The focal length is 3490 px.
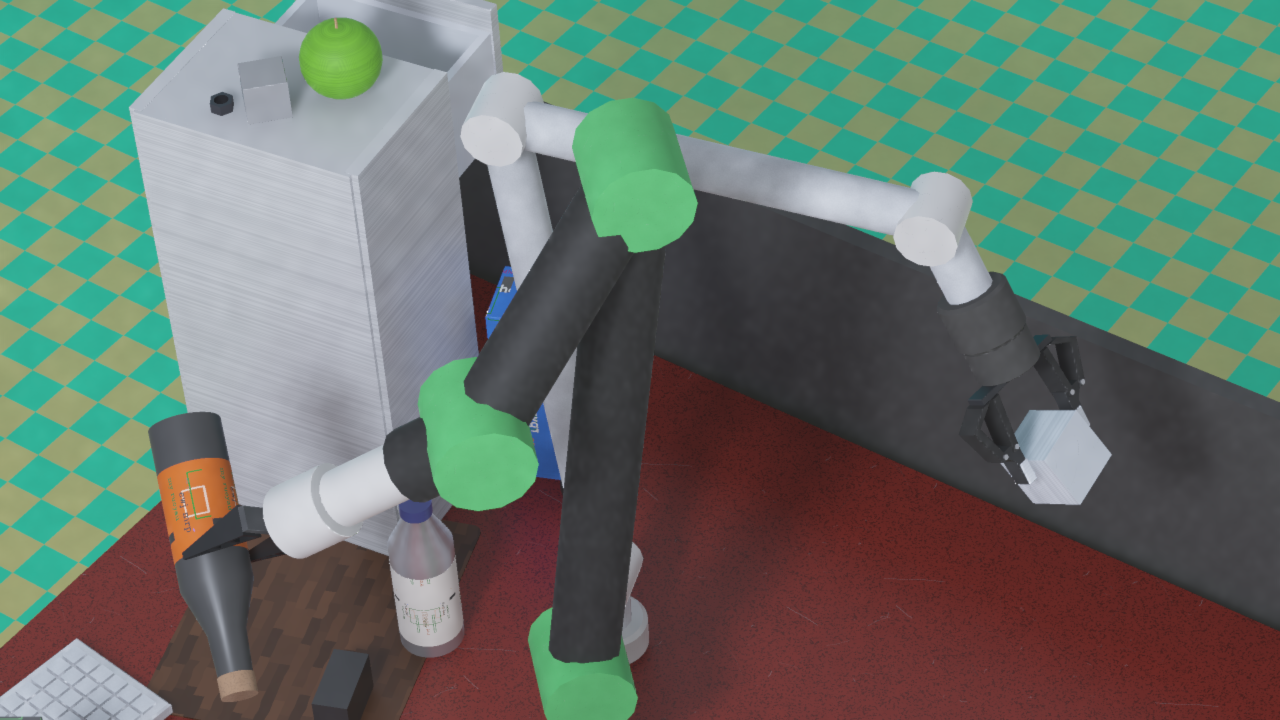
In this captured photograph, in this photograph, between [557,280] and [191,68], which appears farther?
[191,68]

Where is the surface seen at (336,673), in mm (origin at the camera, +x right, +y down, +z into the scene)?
(-274, 283, 3152)

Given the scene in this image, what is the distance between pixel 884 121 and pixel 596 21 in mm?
491

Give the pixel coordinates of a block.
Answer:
(344, 687)

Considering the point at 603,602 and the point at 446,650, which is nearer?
the point at 603,602

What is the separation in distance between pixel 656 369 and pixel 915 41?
1.75m

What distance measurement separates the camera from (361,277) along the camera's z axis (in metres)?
3.07

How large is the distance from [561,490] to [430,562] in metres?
0.24

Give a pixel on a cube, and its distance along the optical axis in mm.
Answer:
(1060,456), 2864 mm

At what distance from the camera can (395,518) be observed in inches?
128.90

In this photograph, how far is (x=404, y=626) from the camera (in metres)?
3.20

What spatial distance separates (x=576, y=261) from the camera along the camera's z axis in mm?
2598

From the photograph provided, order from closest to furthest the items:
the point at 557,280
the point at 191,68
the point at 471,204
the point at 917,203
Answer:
the point at 557,280
the point at 917,203
the point at 191,68
the point at 471,204

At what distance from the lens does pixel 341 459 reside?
3.25 m

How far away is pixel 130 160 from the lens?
5014 mm

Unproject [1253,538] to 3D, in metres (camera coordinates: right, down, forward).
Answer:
(0.556, 0.162, 3.162)

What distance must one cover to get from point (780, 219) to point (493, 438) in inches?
29.81

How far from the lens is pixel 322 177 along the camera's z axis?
9.861 feet

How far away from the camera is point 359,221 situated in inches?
119.13
